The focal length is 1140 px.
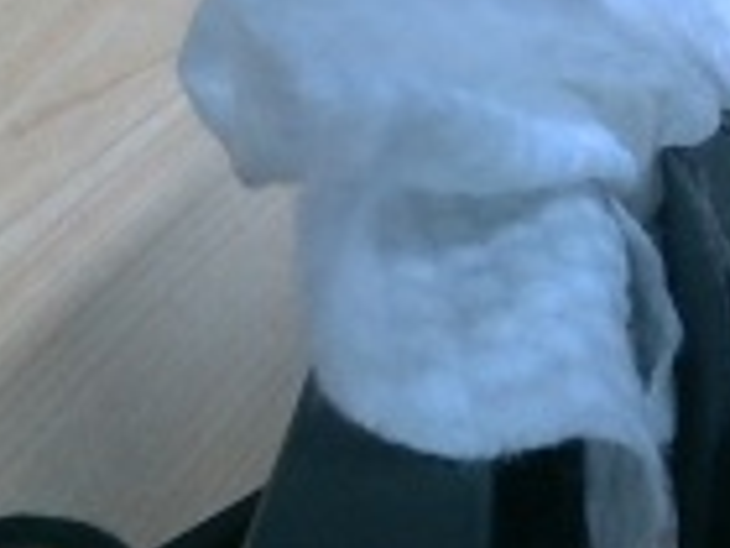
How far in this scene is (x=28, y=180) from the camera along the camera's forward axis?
0.225 metres

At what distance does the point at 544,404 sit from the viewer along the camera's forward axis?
0.232ft

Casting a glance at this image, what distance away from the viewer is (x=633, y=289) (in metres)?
0.081

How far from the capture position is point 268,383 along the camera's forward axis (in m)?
0.206

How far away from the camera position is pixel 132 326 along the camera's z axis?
21.1 centimetres

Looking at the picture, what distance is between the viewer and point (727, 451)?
0.075 metres

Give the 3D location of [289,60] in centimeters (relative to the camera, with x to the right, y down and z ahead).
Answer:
(-0.5, -1.5, 7.9)

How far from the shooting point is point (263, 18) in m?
0.081

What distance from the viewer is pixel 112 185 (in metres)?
0.225

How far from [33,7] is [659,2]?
190 millimetres

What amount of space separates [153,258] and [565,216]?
0.150m

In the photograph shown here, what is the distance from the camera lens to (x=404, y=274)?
75 millimetres

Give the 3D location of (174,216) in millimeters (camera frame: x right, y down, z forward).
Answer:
(-35, -12, 222)

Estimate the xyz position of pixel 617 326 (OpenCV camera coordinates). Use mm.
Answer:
(17, 3, 76)
